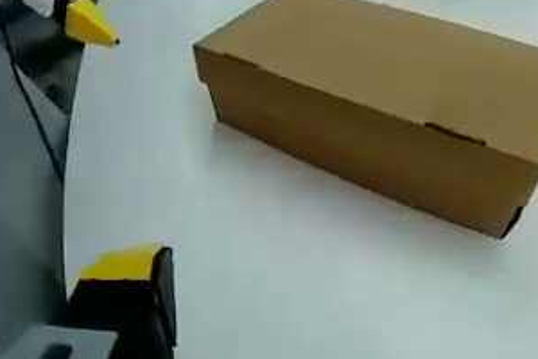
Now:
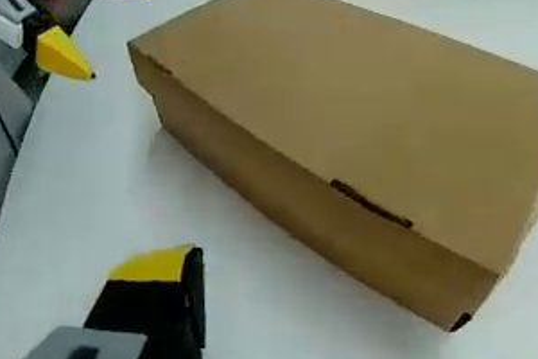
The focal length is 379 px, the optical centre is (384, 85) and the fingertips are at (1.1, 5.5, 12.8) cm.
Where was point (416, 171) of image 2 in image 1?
[474, 111]
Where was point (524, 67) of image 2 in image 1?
[519, 42]
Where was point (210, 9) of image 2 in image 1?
[256, 13]
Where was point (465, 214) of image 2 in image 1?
[512, 133]
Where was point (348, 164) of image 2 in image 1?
[427, 110]
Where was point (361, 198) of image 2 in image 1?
[447, 131]
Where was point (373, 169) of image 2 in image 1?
[446, 112]
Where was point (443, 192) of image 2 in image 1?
[493, 121]
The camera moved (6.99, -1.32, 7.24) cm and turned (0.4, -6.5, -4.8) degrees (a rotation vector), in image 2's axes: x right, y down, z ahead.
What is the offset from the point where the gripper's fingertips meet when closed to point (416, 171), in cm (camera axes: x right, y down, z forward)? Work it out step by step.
Match in image 1: (474, 111)
Lens distortion: small
Corrected for the turn = (474, 111) rotated by (-0.4, 6.5, 4.8) degrees = (518, 124)
Parallax in x = 518 - 416 = 102 px
Pixels from centre = 518 - 384 = 134 px
Depth = (focal length × move right - pixels from centre × move ahead) / parallax = (379 × 6.99 - 134 × 7.24) / 102 = (2649.21 - 970.16) / 102 = 1679.05 / 102 = 16.5 cm
Right of the camera = (x - centre x) × depth / focal length = (416 - 384) × 16.5 / 379 = 1.4 cm
Down from the camera = (y - centre y) × depth / focal length = (171 - 85) × 16.5 / 379 = 3.7 cm
From the fingertips = (right, down, depth) - fingertips = (1.4, 3.7, 16.5) - (1.1, 5.5, 12.8) = (0.3, -1.8, 3.7) cm
Would the fingertips close on that exact spot? no
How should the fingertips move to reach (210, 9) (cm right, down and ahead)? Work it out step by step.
Match in image 1: (256, 13)
Lens distortion: too large to triangulate
Estimated depth ≈ 29.3 cm
Right of the camera ≈ -14.7 cm
Down from the camera ≈ -6.4 cm
From the fingertips = (right, down, depth) - fingertips = (-14.7, -6.4, 29.3) - (1.1, 5.5, 12.8) = (-15.8, -11.9, 16.5) cm
Would the fingertips close on that exact spot? no
